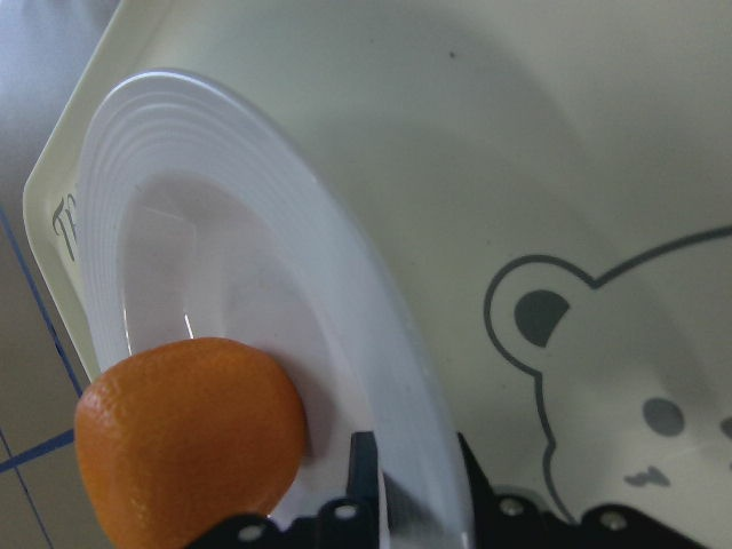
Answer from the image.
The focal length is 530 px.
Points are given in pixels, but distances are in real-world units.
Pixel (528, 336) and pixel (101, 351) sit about 204 millimeters from each other.
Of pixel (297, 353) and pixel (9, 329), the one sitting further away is pixel (9, 329).
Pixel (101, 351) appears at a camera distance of 256 millimeters.
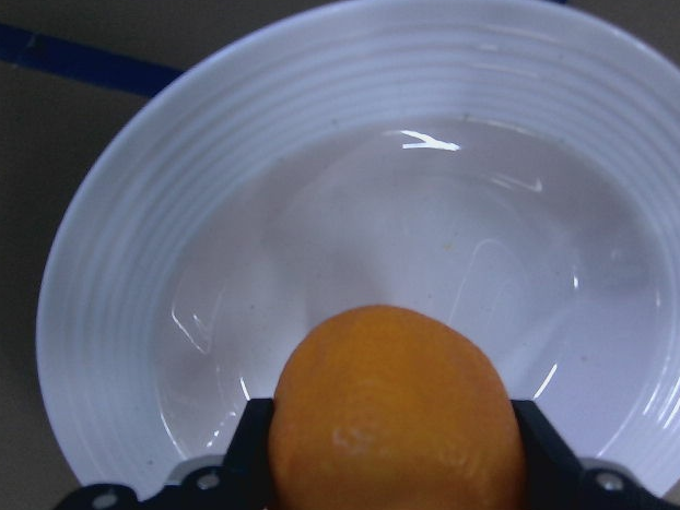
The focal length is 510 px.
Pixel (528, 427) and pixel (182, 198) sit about 109 millimeters from each other.
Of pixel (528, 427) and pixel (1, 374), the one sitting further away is pixel (1, 374).
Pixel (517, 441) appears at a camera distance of 128 millimeters.
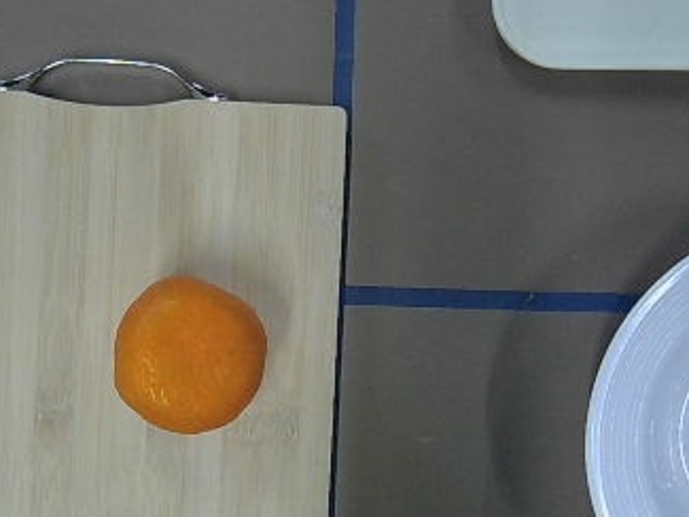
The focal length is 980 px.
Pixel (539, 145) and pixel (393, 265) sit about 96 millimeters from each other.
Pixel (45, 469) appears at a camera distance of 489 millimeters.
